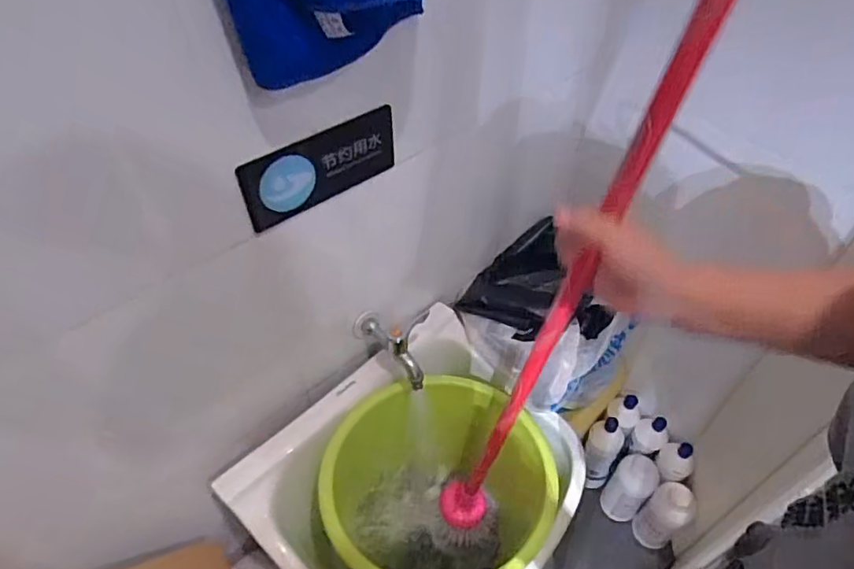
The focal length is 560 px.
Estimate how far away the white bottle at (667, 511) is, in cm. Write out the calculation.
Opposite edges: (688, 487), (641, 545)
Physical span ≈ 16.3 cm
Span in the image = √((688 − 641)² + (545 − 487)²) = 75 px
Depth = focal length × physical span ÷ span in the image = 560 × 16.3 ÷ 75 = 121.7 cm
